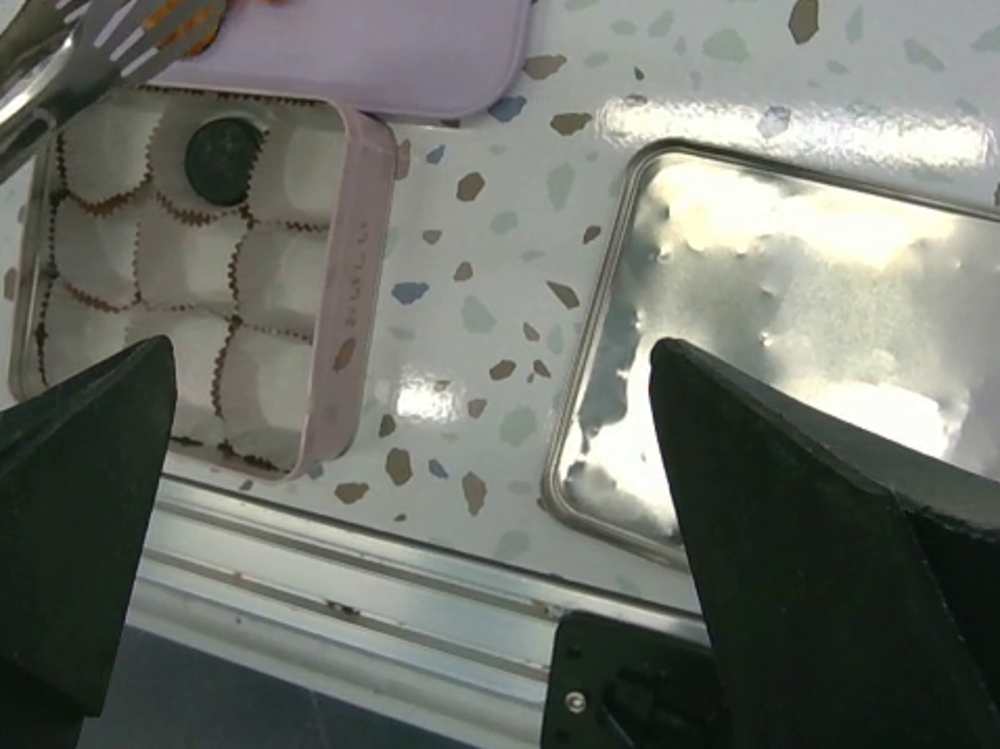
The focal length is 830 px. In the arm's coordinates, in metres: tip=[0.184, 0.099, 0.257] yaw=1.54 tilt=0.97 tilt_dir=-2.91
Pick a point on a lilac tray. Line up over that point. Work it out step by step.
Lilac tray: pixel (408, 26)
Going straight down, the gripper lands at: (605, 321)
Error right in the picture ≈ -0.095 m
Error up in the picture ≈ 0.148 m
Picture right, in the arm's axes = (cos(yaw), sin(yaw)) = (cos(1.54), sin(1.54)) = (0.031, 1.000)
Picture up, in the arm's axes = (-sin(yaw), cos(yaw)) = (-1.000, 0.031)
Move = error right * picture right + error up * picture up = -0.095 * (0.031, 1.000) + 0.148 * (-1.000, 0.031) = (-0.151, -0.090) m
Goal = tip + move = (0.184, 0.099) + (-0.151, -0.090) = (0.033, 0.009) m
Distance to move = sqrt((-0.151)^2 + (-0.090)^2) = 0.176 m
Already lined up (within 0.02 m)? 0.176 >= 0.02, so no
